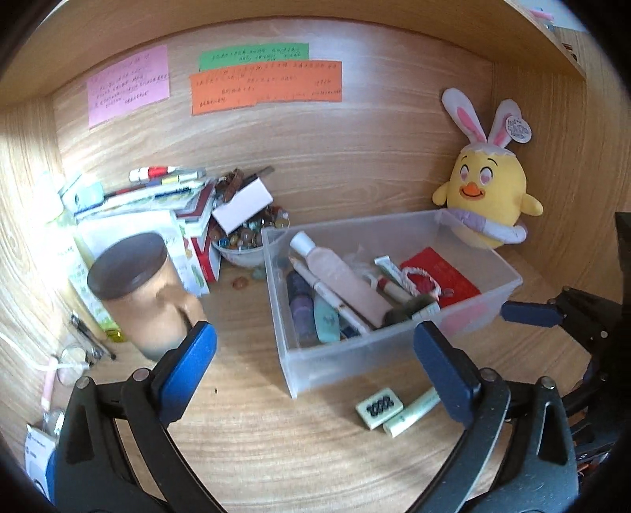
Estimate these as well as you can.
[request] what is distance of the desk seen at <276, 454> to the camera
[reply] 14 centimeters.
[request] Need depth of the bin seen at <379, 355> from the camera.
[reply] 18 centimeters.
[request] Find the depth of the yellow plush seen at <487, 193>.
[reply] 29 centimeters.
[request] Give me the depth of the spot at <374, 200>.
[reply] 40 centimeters.
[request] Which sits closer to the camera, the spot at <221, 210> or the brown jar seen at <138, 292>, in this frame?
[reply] The brown jar seen at <138, 292>.
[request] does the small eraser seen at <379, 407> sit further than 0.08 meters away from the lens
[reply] Yes.
